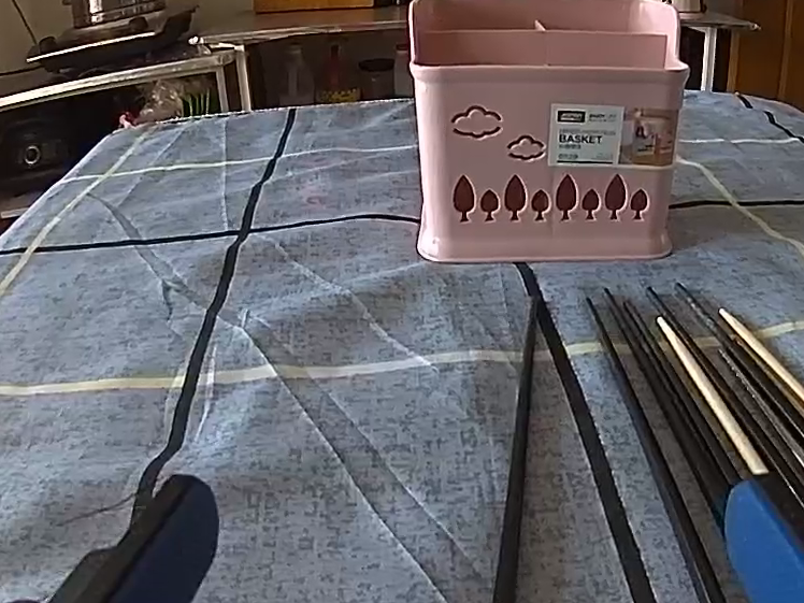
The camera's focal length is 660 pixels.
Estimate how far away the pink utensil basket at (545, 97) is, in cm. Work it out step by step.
Physical size ≈ 13.8 cm
Opposite edges: (418, 128), (677, 128)
Size in pixels = 677 - 418 = 259 px
Distance from the camera = focal length · physical size / size in pixels = 660 · 13.8 / 259 = 35.2 cm
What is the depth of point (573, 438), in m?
0.242
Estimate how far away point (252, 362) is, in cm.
28.2
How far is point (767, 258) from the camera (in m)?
0.357
